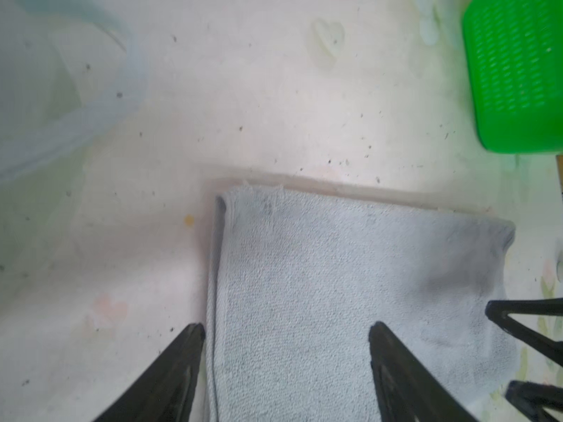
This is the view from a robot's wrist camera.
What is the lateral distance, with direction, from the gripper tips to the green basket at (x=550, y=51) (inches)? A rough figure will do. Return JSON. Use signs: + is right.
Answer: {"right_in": 11}
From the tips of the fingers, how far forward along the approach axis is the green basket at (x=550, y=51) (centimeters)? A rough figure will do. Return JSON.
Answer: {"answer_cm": 21}
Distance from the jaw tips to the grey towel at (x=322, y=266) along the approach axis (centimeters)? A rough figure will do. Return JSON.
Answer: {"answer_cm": 7}
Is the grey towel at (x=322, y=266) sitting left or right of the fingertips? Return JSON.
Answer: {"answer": "right"}
